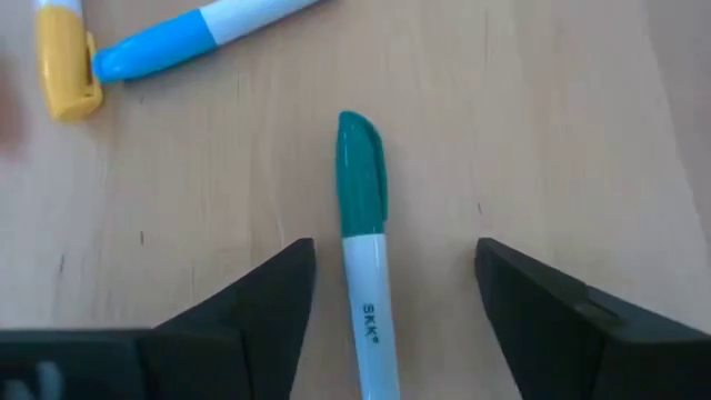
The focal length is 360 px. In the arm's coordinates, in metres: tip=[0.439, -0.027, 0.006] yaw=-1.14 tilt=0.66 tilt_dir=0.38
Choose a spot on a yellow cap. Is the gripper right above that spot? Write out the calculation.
Yellow cap: pixel (61, 61)
Going straight down, the gripper lands at: (389, 260)
Gap right in the picture ~ -0.100 m
Gap up in the picture ~ 0.057 m
Picture right, in the arm's axes = (cos(yaw), sin(yaw)) = (cos(-1.14), sin(-1.14)) = (0.418, -0.909)
Picture up, in the arm's axes = (-sin(yaw), cos(yaw)) = (0.909, 0.418)
Move = gap right * picture right + gap up * picture up = -0.100 * (0.418, -0.909) + 0.057 * (0.909, 0.418) = (0.010, 0.115) m
Target = tip + move = (0.439, -0.027) + (0.010, 0.115) = (0.449, 0.088) m
Length of the move = sqrt(0.010**2 + 0.115**2) = 0.115 m
Lined up (within 0.02 m)? 0.115 >= 0.02, so no
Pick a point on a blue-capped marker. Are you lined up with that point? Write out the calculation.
Blue-capped marker: pixel (190, 40)
Going straight down, the gripper lands at: (389, 260)
Gap right in the picture ~ -0.063 m
Gap up in the picture ~ 0.065 m
Picture right, in the arm's axes = (cos(yaw), sin(yaw)) = (cos(-1.14), sin(-1.14)) = (0.418, -0.909)
Picture up, in the arm's axes = (-sin(yaw), cos(yaw)) = (0.909, 0.418)
Move = gap right * picture right + gap up * picture up = -0.063 * (0.418, -0.909) + 0.065 * (0.909, 0.418) = (0.033, 0.084) m
Target = tip + move = (0.439, -0.027) + (0.033, 0.084) = (0.472, 0.057) m
Length of the move = sqrt(0.033**2 + 0.084**2) = 0.090 m
Lined up (within 0.02 m)? 0.090 >= 0.02, so no
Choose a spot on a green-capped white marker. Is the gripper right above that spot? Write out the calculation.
Green-capped white marker: pixel (363, 222)
Going straight down, the gripper lands at: (389, 260)
Gap right in the picture ~ -0.008 m
Gap up in the picture ~ 0.008 m
Picture right, in the arm's axes = (cos(yaw), sin(yaw)) = (cos(-1.14), sin(-1.14)) = (0.418, -0.909)
Picture up, in the arm's axes = (-sin(yaw), cos(yaw)) = (0.909, 0.418)
Move = gap right * picture right + gap up * picture up = -0.008 * (0.418, -0.909) + 0.008 * (0.909, 0.418) = (0.004, 0.011) m
Target = tip + move = (0.439, -0.027) + (0.004, 0.011) = (0.443, -0.016) m
Length of the move = sqrt(0.004**2 + 0.011**2) = 0.012 m
Lined up (within 0.02 m)? 0.012 < 0.02, so yes
